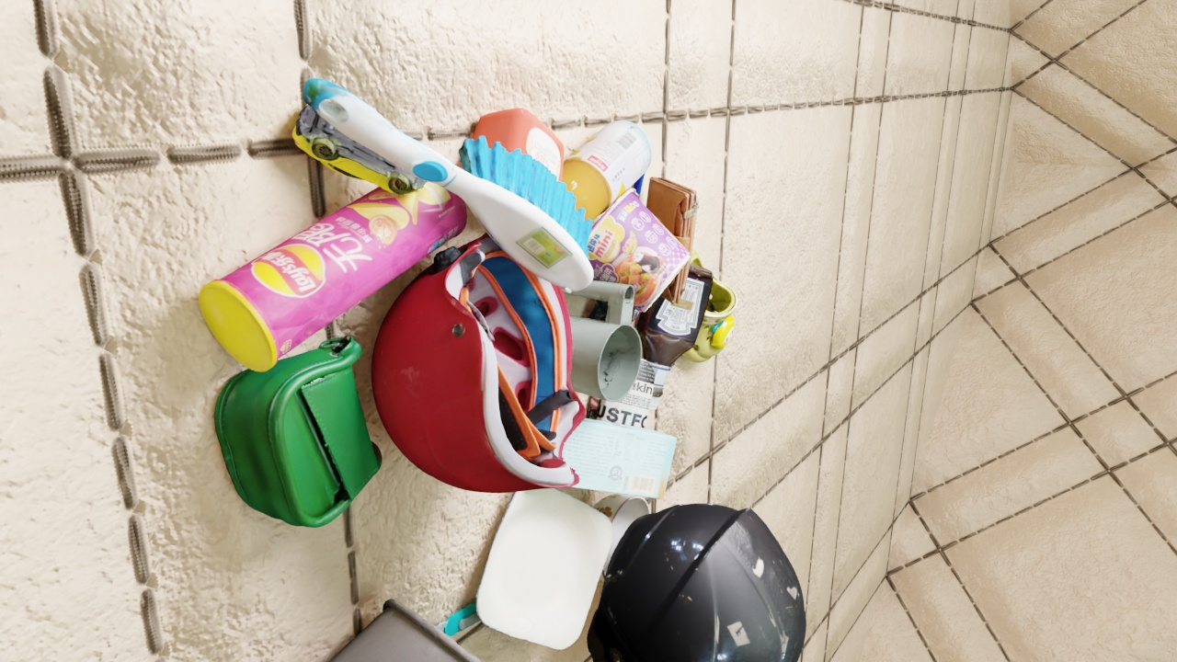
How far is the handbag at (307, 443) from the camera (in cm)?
65.7
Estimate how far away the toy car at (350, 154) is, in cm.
64.3
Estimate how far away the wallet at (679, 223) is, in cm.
99.2
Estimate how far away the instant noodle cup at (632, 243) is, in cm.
91.6
